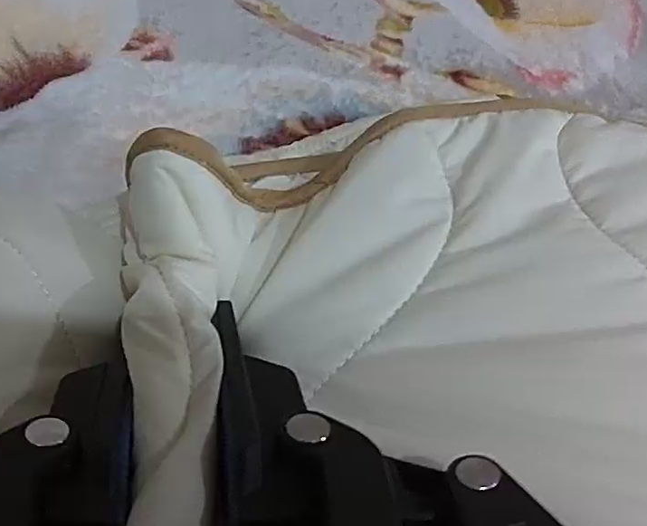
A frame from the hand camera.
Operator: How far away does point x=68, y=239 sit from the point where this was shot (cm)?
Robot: 11.4
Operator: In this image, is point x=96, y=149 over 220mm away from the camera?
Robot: No.
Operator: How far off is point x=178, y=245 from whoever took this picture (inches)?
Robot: 4.4
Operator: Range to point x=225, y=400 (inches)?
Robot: 3.5
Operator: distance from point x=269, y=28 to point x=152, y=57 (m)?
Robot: 0.058
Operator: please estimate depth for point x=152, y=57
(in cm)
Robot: 20.0
